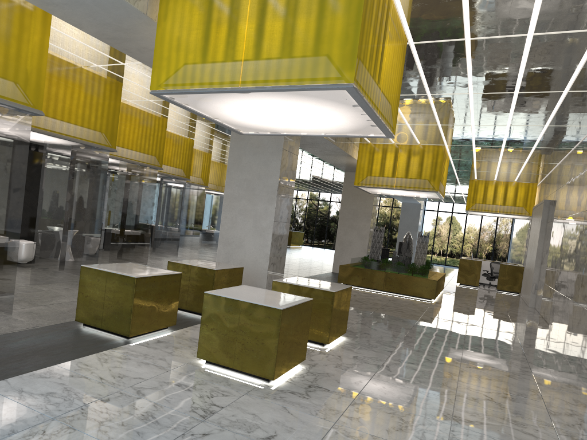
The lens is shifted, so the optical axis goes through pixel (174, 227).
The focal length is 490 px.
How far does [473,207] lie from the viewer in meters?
27.0

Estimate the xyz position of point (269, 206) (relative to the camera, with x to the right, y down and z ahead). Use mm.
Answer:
(2630, -578, 13523)

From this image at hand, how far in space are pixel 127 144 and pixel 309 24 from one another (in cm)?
1173

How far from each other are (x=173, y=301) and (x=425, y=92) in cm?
806

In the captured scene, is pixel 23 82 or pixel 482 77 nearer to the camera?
pixel 23 82

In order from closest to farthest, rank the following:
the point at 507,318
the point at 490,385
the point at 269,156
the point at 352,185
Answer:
the point at 490,385
the point at 269,156
the point at 507,318
the point at 352,185

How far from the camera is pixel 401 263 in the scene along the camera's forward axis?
19957 millimetres

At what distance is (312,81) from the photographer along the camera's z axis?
6.25 metres

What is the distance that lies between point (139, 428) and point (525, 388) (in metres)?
7.30

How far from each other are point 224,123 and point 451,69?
4888 mm

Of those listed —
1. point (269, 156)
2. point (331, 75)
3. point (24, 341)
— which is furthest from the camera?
point (269, 156)

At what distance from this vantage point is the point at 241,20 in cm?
681

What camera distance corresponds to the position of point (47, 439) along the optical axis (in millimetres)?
4794

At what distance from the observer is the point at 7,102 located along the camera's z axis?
8.59 metres

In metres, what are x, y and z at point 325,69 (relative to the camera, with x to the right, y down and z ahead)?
(1.91, -1.99, 6.17)

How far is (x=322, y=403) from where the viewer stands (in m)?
6.64

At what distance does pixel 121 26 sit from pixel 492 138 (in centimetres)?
1383

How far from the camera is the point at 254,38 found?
263 inches

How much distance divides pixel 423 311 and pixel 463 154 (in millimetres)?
7684

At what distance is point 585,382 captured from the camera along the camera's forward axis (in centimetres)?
939

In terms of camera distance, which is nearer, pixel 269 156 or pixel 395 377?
pixel 395 377

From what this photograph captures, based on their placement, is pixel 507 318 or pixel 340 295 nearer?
pixel 340 295

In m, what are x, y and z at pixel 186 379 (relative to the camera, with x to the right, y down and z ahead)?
(0.15, 2.16, 6.95)
